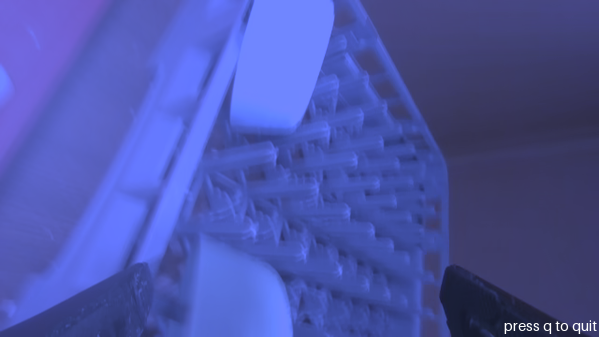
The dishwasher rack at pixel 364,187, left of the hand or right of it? right
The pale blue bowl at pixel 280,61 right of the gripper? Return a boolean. False
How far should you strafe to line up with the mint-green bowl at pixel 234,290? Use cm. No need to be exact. left: 3
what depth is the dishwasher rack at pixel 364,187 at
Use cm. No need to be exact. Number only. 42
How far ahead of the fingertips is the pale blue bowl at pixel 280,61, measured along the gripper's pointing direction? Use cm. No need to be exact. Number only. 12
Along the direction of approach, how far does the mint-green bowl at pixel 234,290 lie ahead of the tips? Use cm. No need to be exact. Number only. 3
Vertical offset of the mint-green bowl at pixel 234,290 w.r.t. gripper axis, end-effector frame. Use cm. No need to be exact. down: 3
